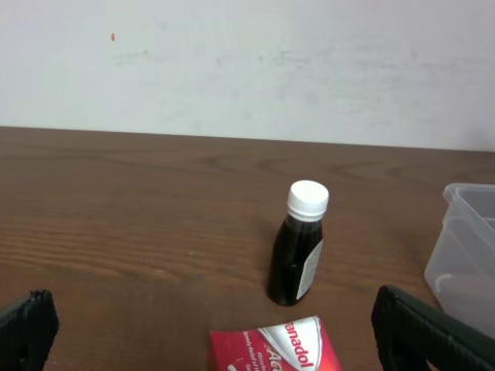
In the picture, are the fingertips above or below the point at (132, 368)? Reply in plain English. In the picture, the fingertips are above the point at (132, 368).
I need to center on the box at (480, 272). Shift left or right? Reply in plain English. In the photo, the box at (480, 272) is found to the right of the gripper.
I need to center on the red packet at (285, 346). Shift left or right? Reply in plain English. In the photo, the red packet at (285, 346) is found to the right of the gripper.
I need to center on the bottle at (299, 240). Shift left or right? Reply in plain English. In the photo, the bottle at (299, 240) is found to the right of the gripper.
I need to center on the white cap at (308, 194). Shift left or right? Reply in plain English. In the photo, the white cap at (308, 194) is found to the right of the gripper.
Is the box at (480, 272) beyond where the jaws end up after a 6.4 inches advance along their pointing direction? no
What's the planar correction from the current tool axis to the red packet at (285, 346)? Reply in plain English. To line the gripper up with the red packet at (285, 346) in its own frame, it should move 2.1 inches right and 5.0 inches down.
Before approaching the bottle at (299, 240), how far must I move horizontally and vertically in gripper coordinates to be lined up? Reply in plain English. To line the gripper up with the bottle at (299, 240) in its own frame, it should move 2.9 inches right and 3.3 inches down.
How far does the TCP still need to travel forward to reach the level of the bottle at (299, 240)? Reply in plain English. Projected onto the approach axis, the distance from the fingertips to the bottle at (299, 240) comes to 5.9 inches.
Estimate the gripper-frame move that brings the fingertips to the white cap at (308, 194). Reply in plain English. Measured from the fingertips in the gripper's own frame, the white cap at (308, 194) lies 3.1 inches right, 1.8 inches down and 6.2 inches forward.
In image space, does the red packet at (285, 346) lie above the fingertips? No.
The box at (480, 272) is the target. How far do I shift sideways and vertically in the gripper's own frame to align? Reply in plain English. To center the box at (480, 272) on the tool axis, the gripper moves 7.8 inches right and 3.5 inches down.
